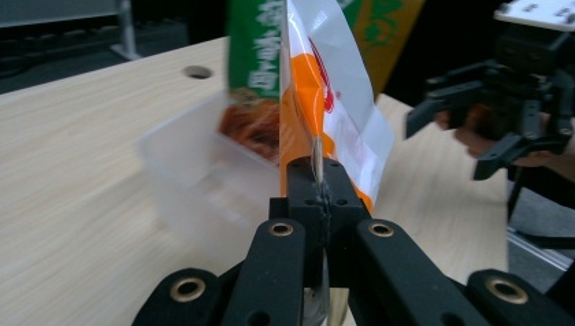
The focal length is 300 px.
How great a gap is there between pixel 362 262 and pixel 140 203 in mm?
275

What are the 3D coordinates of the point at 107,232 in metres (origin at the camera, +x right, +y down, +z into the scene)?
(-0.160, 0.062, 0.261)

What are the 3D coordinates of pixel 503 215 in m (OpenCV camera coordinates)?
(0.301, 0.074, 0.413)

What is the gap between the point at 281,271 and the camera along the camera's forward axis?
2.26 inches

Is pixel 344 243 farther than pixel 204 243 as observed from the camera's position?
No

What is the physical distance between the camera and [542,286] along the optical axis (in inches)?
47.66

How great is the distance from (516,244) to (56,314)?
66.42 inches

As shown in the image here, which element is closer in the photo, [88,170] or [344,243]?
[344,243]

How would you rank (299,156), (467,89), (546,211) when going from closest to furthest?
(299,156) → (467,89) → (546,211)

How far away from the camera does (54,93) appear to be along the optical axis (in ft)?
1.237

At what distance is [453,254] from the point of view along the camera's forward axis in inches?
13.33

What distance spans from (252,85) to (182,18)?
2357 mm

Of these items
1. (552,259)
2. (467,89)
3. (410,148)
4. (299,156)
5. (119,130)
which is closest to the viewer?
(299,156)

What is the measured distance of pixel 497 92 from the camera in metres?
0.262

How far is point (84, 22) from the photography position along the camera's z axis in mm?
1776

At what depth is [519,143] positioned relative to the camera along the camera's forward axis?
0.720ft

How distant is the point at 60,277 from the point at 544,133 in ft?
1.279

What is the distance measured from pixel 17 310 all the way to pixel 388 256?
26.8 centimetres

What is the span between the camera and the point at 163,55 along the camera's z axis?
516mm

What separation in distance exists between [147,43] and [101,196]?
6.386 feet

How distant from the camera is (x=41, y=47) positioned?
1653mm

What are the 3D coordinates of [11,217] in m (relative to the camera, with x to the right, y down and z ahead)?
(-0.238, 0.047, 0.251)

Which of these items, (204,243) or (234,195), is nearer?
(204,243)
